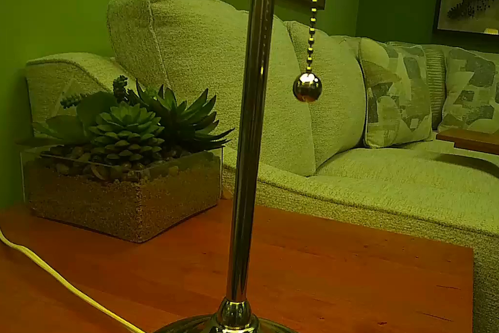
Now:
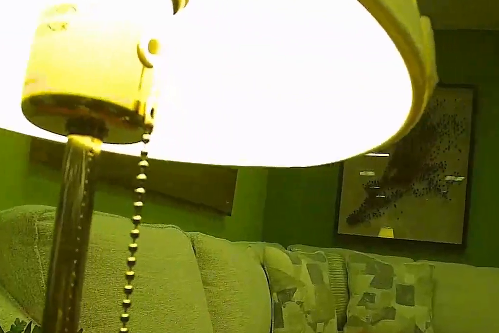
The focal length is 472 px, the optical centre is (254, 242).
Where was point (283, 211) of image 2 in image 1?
[379, 5]
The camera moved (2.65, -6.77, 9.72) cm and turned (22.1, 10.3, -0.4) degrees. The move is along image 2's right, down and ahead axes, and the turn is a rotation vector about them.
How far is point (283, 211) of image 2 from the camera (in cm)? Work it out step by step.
Match in image 1: (379, 5)
Lens distortion: too large to triangulate
Depth ≈ 306.9 cm
